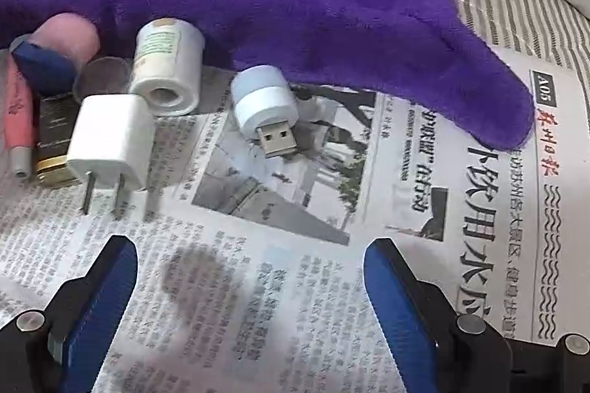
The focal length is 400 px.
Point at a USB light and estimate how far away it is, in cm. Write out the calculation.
Location: (266, 104)
Edges: (254, 67), (276, 156)
Apparent span = sqrt((276 - 254)**2 + (156 - 67)**2) = 92 px
Physical span ~ 3.6 cm
Distance from the camera = focal length * physical span / apparent span = 400 * 3.6 / 92 = 15.7 cm
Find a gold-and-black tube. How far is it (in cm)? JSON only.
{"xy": [53, 134], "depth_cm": 15.3}
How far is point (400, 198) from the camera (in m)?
0.14
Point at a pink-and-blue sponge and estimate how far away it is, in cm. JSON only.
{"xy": [56, 51], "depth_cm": 15.2}
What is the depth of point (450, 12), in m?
0.14
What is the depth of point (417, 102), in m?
0.16
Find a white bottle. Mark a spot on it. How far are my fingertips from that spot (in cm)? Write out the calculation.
Where the fingertips would meet: pixel (254, 249), depth ~ 12.9 cm
White bottle: pixel (166, 65), depth ~ 14.7 cm
Forward = object depth - fingertip depth = 14.7 - 12.9 = 1.8 cm
Right of the fingertips ~ -3.3 cm
Down from the fingertips ~ -6.5 cm
Total distance = sqrt(forward**2 + right**2 + down**2) = sqrt(1.8**2 + (-3.3)**2 + (-6.5)**2) = 7.5 cm
